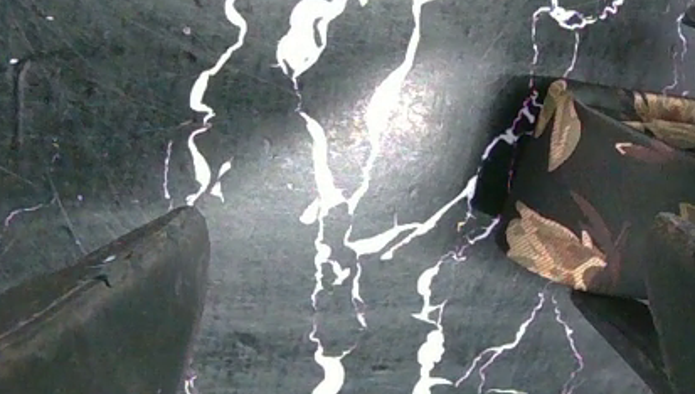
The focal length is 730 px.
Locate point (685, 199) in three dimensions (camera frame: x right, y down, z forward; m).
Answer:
(0.088, 0.001, 0.180)

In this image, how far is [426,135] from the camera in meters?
0.205

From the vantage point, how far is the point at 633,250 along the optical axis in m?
0.184

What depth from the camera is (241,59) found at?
0.183 m

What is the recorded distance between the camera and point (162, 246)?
0.426ft

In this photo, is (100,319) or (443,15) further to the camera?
(443,15)

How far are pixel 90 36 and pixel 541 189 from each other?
4.61 inches

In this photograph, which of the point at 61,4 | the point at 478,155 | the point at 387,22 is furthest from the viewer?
the point at 478,155

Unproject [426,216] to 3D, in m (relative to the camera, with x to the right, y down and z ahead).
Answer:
(0.024, 0.005, 0.216)

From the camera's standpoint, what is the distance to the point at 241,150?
193mm

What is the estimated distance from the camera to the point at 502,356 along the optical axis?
247 mm

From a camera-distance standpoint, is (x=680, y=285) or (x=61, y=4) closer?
(x=680, y=285)

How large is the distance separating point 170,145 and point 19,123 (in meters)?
0.034

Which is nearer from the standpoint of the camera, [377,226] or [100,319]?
[100,319]

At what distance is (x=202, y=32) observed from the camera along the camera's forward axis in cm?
17.8

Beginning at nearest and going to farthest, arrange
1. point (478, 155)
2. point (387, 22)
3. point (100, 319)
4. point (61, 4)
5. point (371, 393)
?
point (100, 319)
point (61, 4)
point (387, 22)
point (478, 155)
point (371, 393)

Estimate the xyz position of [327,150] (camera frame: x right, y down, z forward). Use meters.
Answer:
(-0.005, -0.013, 0.199)

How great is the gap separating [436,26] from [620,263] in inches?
3.13

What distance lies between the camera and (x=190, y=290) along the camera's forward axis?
0.146 meters

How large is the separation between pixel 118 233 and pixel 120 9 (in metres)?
0.057

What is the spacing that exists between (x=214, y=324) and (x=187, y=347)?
0.219ft

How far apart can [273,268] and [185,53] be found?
65mm

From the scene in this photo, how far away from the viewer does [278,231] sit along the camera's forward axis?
0.206 m
